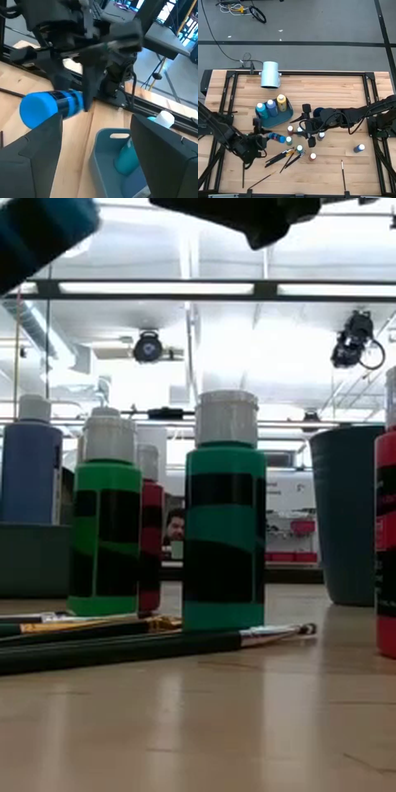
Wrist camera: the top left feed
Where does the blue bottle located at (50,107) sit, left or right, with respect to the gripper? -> Easy: left.
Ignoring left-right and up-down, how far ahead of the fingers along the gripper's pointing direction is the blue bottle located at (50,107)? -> The blue bottle located at (50,107): 45 millimeters.
